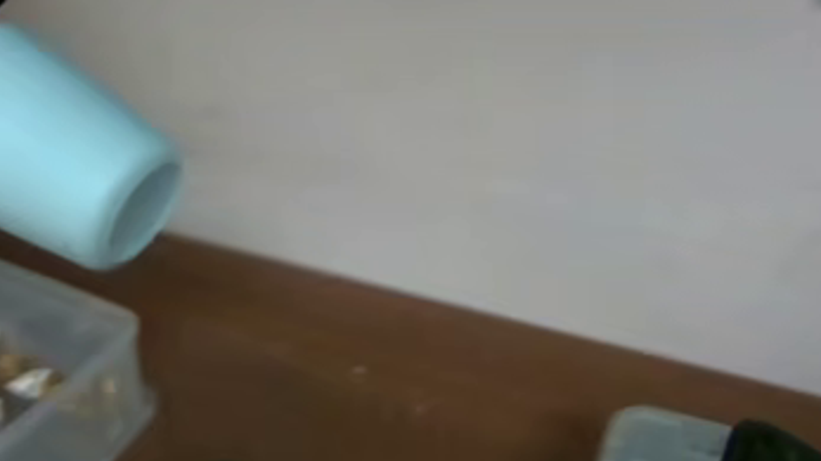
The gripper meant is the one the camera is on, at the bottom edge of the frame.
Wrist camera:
Looking at the gripper, is the light-blue cup at <22, 143> off to its left or its right?
left
distance from camera to the light-blue cup at <22, 143> (centimetres)?
28.0 centimeters
